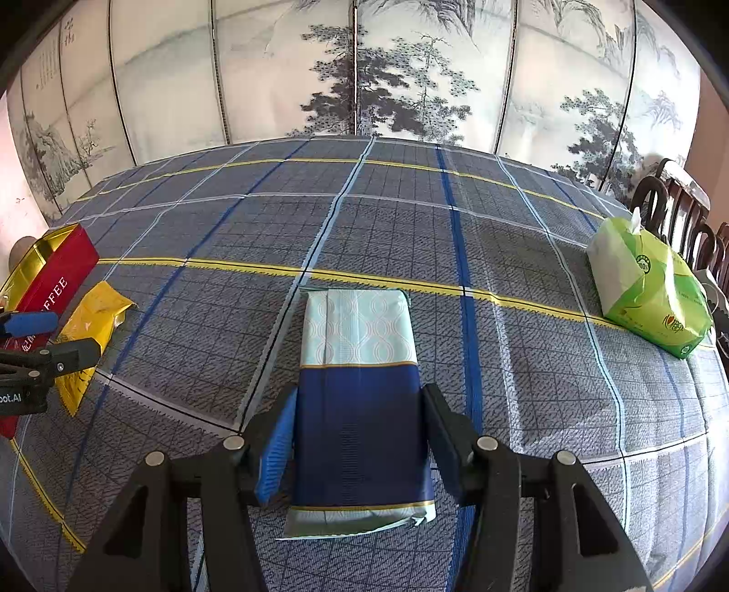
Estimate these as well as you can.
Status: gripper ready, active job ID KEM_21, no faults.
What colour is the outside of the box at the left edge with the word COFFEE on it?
red

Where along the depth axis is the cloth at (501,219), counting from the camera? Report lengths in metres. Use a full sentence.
From the viewpoint of this photo, the cloth at (501,219) is 0.233m away.

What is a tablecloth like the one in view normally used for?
covering a table

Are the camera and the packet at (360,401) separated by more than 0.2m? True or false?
false

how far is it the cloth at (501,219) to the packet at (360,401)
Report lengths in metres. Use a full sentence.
The distance of the cloth at (501,219) from the packet at (360,401) is about 0.225m.

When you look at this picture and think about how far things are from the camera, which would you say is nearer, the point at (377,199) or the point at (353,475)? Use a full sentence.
Of the point at (377,199) and the point at (353,475), the shallower in depth is the point at (353,475).

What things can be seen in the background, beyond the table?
painted panels, wooden chairs

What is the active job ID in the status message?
KEM_21

